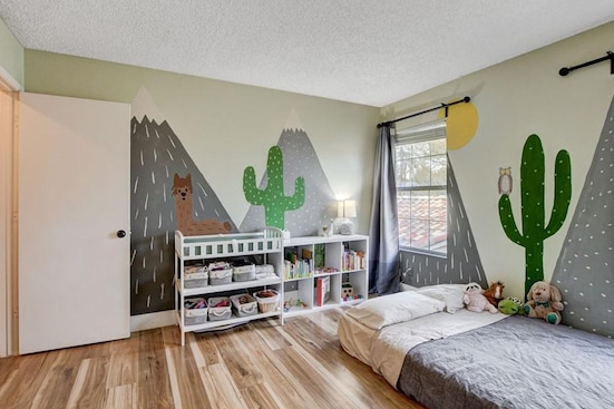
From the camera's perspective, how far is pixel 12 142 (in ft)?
7.90

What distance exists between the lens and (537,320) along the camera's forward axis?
2564mm

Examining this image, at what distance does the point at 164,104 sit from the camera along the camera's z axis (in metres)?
3.00

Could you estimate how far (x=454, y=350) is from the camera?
81.6 inches

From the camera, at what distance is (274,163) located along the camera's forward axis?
351cm

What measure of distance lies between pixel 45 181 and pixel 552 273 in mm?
4100

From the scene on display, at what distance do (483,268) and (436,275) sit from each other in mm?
551

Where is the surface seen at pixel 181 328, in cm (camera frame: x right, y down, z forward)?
(-109, 106, 274)

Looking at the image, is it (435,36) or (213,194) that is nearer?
(435,36)

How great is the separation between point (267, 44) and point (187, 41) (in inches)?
24.3

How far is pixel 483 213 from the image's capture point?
10.1 ft

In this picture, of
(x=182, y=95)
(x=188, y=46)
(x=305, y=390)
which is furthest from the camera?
(x=182, y=95)

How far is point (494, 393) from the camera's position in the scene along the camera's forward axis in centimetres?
166

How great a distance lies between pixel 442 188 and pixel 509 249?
0.92m

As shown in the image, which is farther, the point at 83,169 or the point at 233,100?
the point at 233,100

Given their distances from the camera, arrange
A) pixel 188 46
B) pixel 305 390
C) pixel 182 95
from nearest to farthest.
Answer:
pixel 305 390 < pixel 188 46 < pixel 182 95

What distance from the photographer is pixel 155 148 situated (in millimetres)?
2970

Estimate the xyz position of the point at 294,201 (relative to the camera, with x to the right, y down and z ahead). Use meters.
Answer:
(-0.14, -0.04, 3.66)

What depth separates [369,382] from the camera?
2161 millimetres

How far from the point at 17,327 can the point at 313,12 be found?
3.21 m

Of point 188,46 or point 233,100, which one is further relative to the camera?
point 233,100

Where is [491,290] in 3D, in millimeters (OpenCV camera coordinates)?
(1665, 770, 2875)

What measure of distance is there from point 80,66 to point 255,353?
2.84 m
